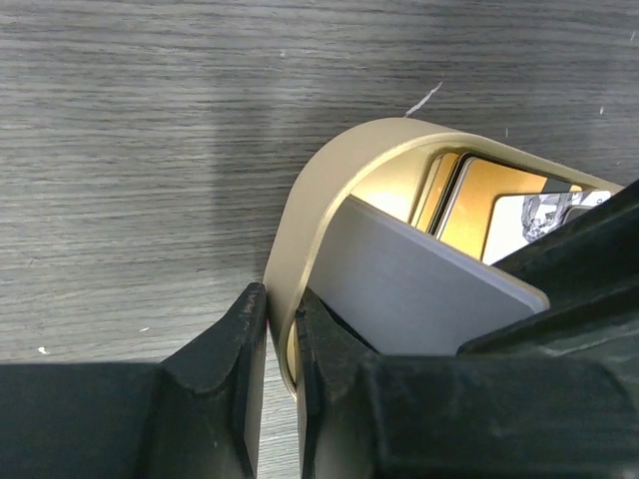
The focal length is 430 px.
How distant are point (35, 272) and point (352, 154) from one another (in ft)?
0.365

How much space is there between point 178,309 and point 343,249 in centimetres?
7.1

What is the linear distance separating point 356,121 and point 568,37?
0.084 meters

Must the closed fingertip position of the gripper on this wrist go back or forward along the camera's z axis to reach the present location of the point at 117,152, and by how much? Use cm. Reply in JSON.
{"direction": "back", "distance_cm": 1.8}

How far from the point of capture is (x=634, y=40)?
0.561 ft

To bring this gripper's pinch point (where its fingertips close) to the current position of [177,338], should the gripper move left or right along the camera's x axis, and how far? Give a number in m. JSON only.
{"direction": "left", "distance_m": 0.041}

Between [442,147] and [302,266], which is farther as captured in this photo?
[442,147]

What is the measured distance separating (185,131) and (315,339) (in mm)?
81

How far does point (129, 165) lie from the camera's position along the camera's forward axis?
5.24 inches

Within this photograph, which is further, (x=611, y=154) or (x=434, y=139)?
(x=611, y=154)

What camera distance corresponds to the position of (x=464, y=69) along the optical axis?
155 mm

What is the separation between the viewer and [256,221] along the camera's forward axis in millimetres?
154

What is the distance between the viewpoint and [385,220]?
0.119 metres

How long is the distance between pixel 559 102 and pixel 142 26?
15.2 centimetres

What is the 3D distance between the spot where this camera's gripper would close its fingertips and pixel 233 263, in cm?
2.2

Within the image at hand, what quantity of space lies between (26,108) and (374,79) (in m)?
0.108

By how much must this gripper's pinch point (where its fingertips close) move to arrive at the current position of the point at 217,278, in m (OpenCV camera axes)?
(-0.024, -0.004, 0.009)

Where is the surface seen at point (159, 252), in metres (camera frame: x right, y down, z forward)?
(-0.056, 0.005, 0.147)

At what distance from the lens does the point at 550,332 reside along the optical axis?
0.257 ft

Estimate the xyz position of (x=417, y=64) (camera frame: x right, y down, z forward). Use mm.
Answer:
(33, -59, 149)

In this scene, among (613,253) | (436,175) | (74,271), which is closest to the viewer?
(613,253)

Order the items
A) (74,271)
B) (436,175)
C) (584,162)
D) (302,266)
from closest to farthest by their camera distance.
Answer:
(302,266) → (74,271) → (436,175) → (584,162)

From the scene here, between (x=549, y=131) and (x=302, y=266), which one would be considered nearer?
(x=302, y=266)

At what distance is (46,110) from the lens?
120 mm

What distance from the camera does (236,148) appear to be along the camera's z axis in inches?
5.56

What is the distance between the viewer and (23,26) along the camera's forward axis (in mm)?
111

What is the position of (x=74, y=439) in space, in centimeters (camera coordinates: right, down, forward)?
(-1.7, 1.4, 2.9)
